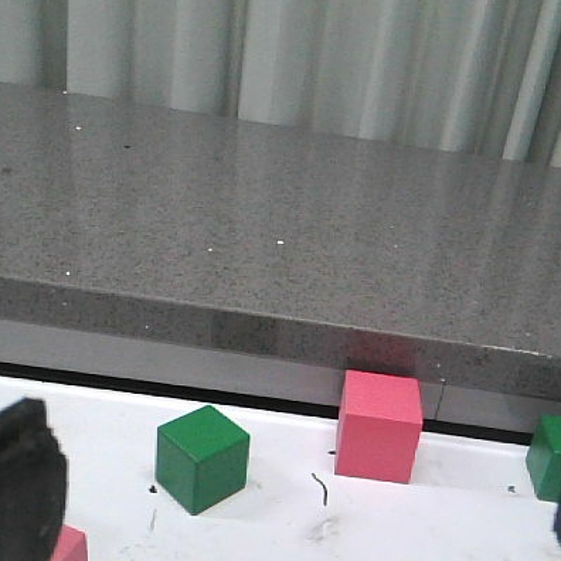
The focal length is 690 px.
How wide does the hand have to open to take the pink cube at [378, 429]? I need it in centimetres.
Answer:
6.1
